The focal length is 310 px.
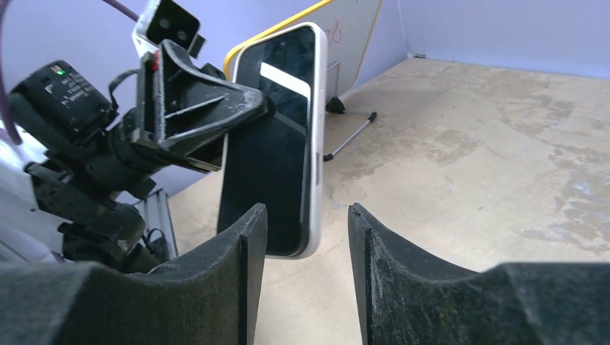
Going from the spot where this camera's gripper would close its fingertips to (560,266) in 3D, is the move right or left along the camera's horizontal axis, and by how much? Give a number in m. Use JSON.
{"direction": "right", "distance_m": 0.029}

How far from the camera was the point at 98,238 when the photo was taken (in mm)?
361

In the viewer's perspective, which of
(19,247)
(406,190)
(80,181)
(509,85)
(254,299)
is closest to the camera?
(254,299)

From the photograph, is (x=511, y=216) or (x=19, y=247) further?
(x=19, y=247)

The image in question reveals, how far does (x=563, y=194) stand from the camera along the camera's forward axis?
1.151 ft

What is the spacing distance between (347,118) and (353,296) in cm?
41.8

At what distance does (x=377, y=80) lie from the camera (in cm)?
77.9

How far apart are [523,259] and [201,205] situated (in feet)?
1.712

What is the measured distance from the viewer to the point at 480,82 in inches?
23.68

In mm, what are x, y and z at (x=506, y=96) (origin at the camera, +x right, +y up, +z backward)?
(339, 141, -538)

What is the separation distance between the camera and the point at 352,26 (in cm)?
55.2

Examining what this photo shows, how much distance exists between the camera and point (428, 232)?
0.377 m

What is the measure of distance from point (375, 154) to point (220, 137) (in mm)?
355

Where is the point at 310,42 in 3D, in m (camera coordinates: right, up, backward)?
(0.000, 0.084, -0.194)

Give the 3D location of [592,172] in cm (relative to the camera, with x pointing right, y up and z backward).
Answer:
(32.9, 0.7, -36.1)

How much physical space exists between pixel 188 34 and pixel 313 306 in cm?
31.1

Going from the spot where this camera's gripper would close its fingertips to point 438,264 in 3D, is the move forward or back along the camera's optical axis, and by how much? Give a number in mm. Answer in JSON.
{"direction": "back", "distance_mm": 72}

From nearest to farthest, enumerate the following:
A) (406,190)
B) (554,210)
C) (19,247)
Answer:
(554,210), (406,190), (19,247)

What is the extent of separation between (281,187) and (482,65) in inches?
25.48

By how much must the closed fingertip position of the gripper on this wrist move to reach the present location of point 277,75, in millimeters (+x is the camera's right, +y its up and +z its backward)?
(-20, 83, -55)

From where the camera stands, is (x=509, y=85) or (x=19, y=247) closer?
(x=509, y=85)

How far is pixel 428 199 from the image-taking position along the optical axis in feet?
1.367

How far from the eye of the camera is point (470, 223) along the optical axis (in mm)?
364

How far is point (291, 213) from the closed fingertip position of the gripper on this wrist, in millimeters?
29

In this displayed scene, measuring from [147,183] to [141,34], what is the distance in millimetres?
142

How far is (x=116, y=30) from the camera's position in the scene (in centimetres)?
54.5

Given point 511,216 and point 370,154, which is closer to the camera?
point 511,216
